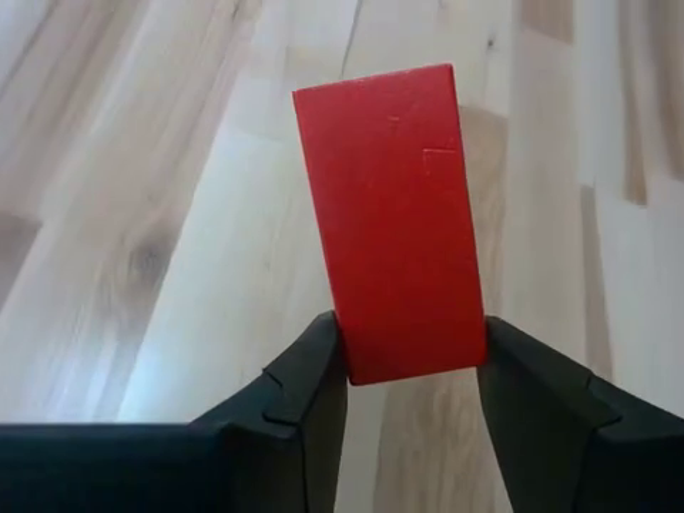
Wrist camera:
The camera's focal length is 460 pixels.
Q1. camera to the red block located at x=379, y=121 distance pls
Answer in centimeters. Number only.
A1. 8.6

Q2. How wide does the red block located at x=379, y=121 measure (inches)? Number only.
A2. 1.1

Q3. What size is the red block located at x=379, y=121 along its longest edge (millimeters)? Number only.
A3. 58

